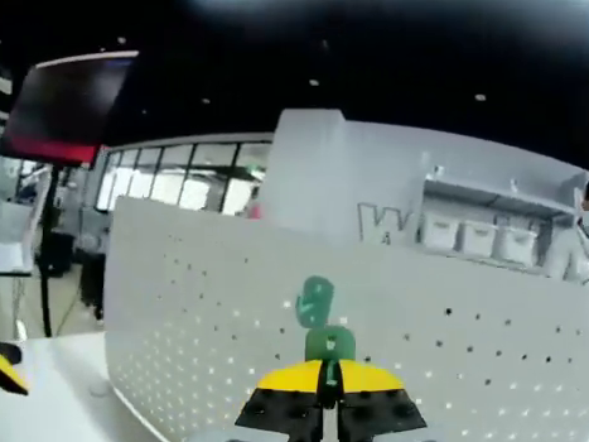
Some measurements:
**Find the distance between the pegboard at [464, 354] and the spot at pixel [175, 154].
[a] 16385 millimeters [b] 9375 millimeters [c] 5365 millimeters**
[c] 5365 millimeters

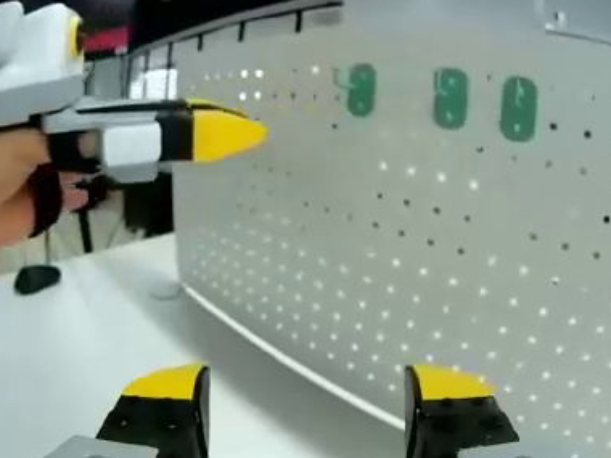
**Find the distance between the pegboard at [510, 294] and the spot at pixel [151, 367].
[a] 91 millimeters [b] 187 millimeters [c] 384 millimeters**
[c] 384 millimeters

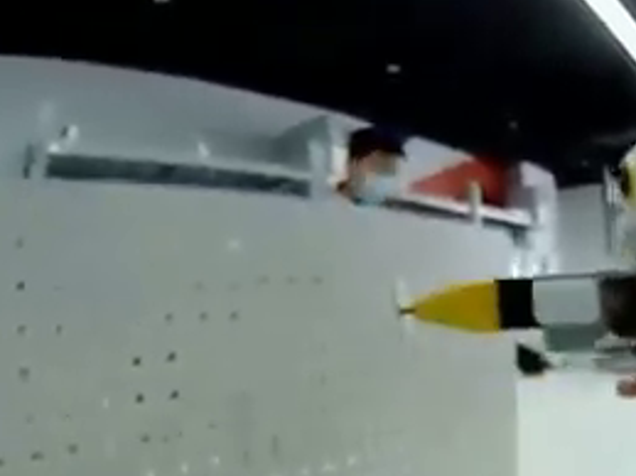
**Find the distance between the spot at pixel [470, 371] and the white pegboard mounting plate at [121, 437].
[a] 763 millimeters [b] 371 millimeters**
[b] 371 millimeters

